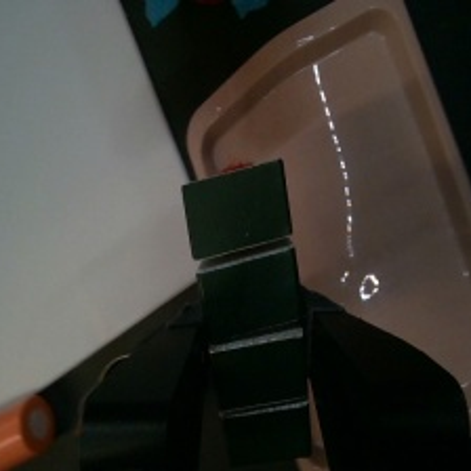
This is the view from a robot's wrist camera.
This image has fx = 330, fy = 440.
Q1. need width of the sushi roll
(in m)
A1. Something like 0.03 m.

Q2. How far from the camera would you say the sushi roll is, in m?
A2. Maybe 0.11 m.

